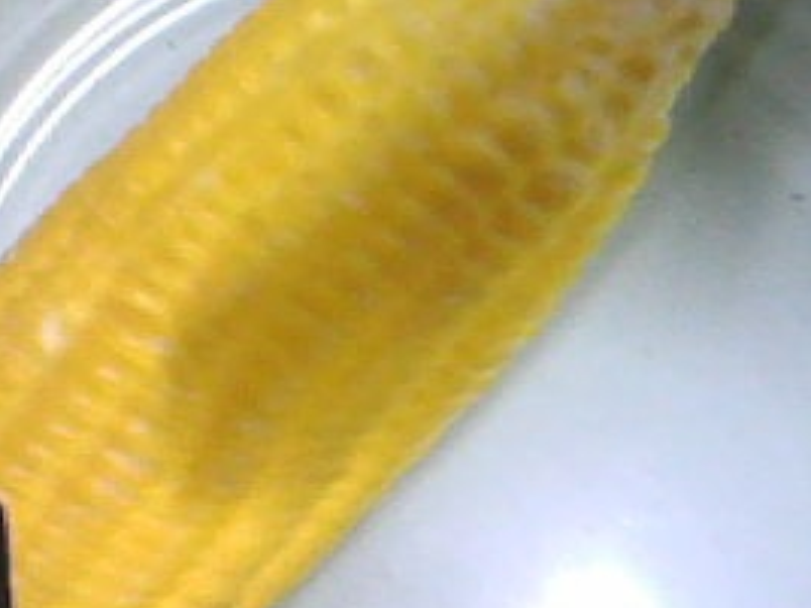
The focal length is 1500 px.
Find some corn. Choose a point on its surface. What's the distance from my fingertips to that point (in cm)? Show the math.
Where the fingertips would meet: at (427, 606), depth ≈ 12.0 cm
Corn: at (252, 316), depth ≈ 13.2 cm
Forward = object depth - fingertip depth = 13.2 - 12.0 = 1.2 cm
Right of the fingertips ≈ -1.5 cm
Down from the fingertips ≈ -2.3 cm
Straight-line distance = √(forward² + right² + down²) = √(1.2² + (-1.5)² + (-2.3)²) = 3.0 cm
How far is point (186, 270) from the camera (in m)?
0.135
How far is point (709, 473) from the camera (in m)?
0.157
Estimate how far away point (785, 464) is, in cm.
15.3
